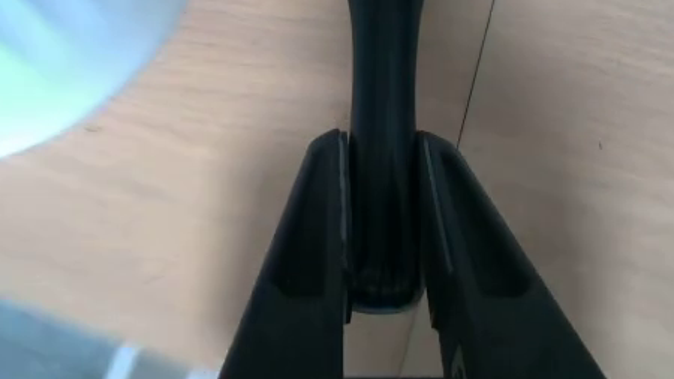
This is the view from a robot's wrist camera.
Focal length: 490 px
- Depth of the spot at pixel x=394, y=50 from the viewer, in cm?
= 13.5
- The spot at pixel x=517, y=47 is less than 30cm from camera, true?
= Yes
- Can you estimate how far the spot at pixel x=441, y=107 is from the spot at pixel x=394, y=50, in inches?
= 2.4
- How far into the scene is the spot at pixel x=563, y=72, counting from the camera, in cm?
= 19.2
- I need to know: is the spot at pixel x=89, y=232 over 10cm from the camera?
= Yes
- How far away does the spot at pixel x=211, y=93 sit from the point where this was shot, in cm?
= 19.9
